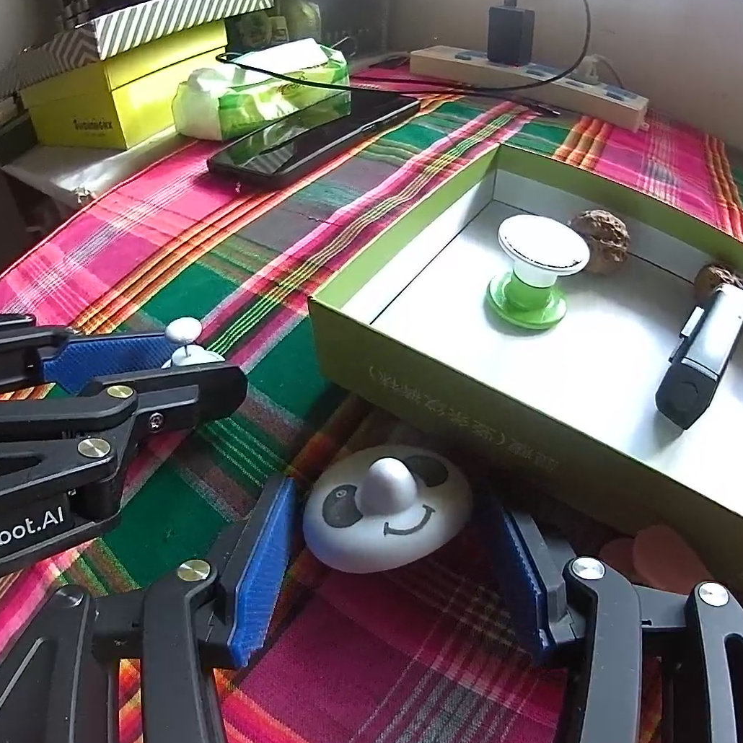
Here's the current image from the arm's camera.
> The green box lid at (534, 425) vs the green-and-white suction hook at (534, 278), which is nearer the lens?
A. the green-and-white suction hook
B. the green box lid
B
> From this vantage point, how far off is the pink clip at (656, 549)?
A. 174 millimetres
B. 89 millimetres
B
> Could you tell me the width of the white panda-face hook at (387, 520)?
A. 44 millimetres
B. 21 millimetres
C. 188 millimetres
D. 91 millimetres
A
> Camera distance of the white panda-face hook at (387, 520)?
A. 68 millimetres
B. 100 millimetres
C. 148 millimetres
B
